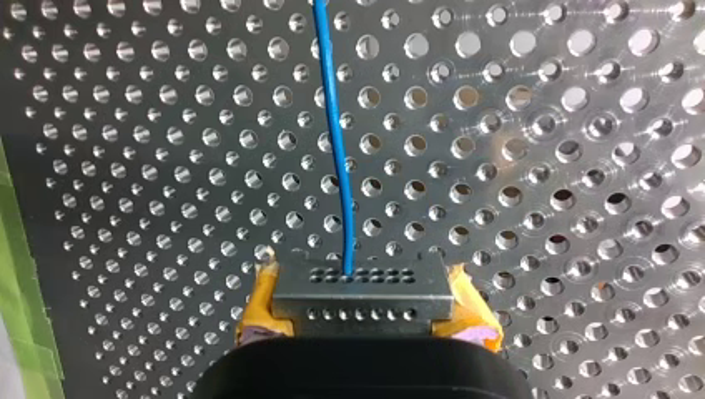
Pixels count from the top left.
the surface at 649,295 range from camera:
20.9 centimeters
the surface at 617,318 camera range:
21.6 centimeters
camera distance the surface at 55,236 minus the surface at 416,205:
7.8 centimeters
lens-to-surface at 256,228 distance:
25.5 centimeters
